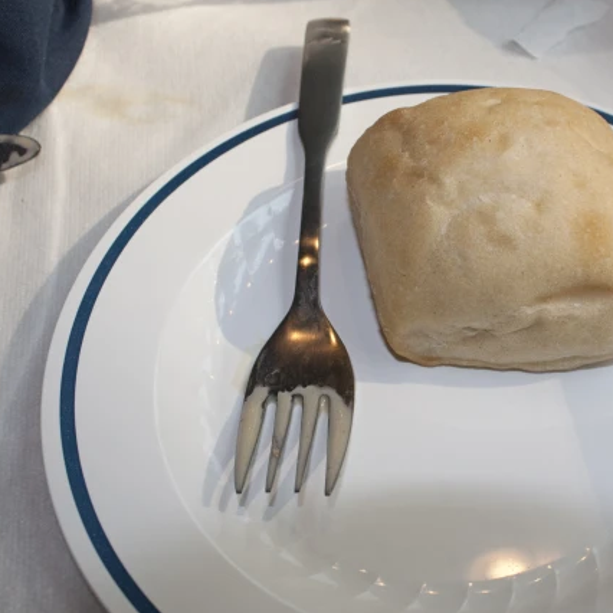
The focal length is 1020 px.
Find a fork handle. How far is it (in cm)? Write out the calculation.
Pixel: (317, 138)
Endpoints: (302, 305), (328, 20)
Size in the image = √((328 − 302)² + (305 − 20)²) = 286 px
True size ≈ 9.8 cm
Distance from the camera = focal length × true size ÷ size in the image = 1020 × 9.8 ÷ 286 = 35.0 cm
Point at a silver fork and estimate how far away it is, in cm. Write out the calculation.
Pixel: (307, 327)
Endpoints: (298, 487), (328, 20)
Size in the image = √((328 − 298)² + (487 − 20)²) = 468 px
True size ≈ 13.8 cm
Distance from the camera = focal length × true size ÷ size in the image = 1020 × 13.8 ÷ 468 = 30.1 cm
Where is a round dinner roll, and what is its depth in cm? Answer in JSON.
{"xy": [508, 232], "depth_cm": 28.4}
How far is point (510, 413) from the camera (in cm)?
30.5
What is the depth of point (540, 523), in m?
0.29
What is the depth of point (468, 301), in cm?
28.6
